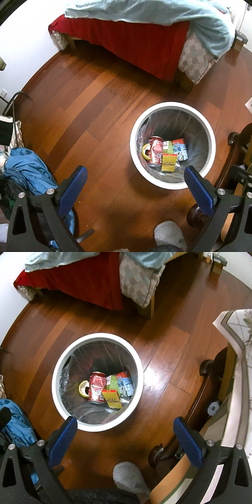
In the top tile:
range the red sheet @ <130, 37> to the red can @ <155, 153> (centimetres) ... 59.6
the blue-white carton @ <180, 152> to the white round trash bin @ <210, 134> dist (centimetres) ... 16.3
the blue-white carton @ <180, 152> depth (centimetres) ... 41.6
